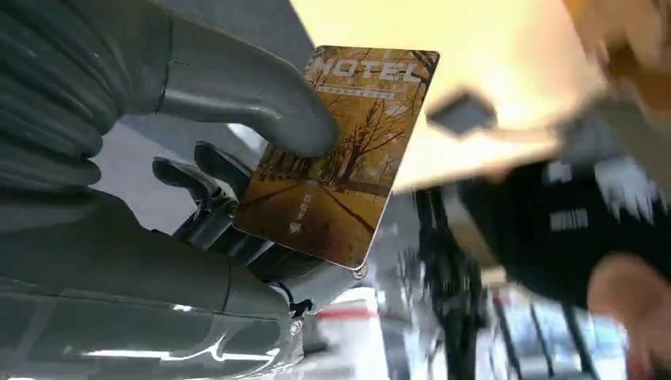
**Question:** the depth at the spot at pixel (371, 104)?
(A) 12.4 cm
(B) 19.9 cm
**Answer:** A

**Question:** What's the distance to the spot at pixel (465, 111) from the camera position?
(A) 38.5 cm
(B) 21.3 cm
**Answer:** A

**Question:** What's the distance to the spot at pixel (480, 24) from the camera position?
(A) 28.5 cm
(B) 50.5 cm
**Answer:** A

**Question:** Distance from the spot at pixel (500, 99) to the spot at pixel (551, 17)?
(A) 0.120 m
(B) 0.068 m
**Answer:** A

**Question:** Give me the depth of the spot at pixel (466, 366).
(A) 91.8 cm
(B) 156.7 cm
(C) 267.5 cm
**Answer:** B

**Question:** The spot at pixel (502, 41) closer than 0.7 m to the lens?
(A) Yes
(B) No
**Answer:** A

